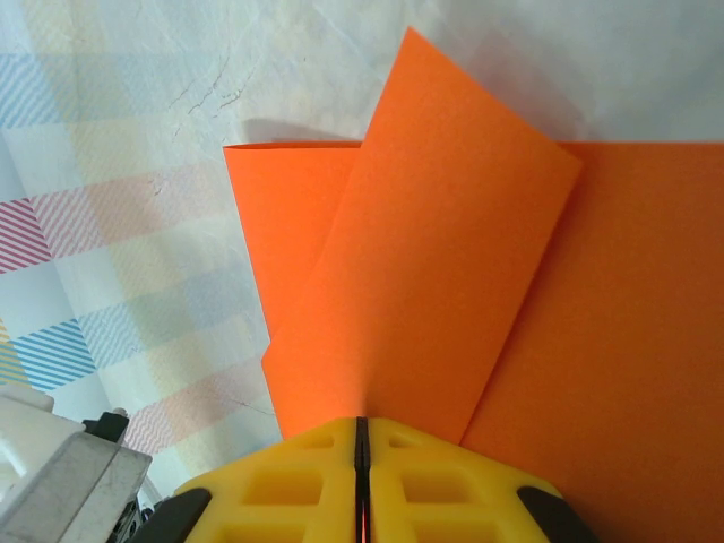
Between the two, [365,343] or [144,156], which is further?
[144,156]

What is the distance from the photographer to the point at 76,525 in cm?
10.3

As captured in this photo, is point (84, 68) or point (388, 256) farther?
point (84, 68)

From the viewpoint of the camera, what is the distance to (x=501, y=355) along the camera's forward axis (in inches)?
2.40

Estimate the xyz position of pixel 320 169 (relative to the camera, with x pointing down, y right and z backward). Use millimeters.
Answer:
(-17, -6, -75)

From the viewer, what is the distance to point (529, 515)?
2.19 inches

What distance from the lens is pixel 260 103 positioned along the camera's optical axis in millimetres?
87

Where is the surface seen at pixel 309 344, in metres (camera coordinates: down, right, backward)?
(0.015, -0.010, -0.094)

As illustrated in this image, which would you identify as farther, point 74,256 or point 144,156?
point 74,256

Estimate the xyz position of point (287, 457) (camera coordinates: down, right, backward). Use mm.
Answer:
(30, -11, -72)

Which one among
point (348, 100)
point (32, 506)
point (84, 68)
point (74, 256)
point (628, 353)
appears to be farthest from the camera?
point (74, 256)

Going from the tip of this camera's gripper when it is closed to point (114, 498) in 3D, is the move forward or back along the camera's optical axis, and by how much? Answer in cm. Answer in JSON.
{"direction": "forward", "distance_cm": 1.9}

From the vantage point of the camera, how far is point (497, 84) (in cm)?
5.0

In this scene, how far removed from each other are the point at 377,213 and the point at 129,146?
0.13 m

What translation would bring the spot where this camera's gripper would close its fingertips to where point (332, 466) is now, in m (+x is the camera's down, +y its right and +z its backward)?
(-0.005, -0.005, 0.024)

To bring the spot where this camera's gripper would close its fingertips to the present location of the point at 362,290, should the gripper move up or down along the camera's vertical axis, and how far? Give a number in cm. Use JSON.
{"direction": "up", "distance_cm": 3.2}

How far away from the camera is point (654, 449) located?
0.162 feet

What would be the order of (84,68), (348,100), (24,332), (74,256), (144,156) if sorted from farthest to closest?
(24,332)
(74,256)
(84,68)
(144,156)
(348,100)

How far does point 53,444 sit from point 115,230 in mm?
132

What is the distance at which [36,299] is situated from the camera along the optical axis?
1.917 feet

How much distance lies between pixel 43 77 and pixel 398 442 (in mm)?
274

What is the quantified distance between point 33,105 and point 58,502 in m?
0.29

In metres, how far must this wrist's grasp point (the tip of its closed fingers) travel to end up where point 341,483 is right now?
0.03

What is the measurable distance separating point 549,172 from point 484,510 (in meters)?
0.04

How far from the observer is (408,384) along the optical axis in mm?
76

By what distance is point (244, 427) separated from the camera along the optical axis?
166 millimetres

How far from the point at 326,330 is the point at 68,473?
8.2 cm
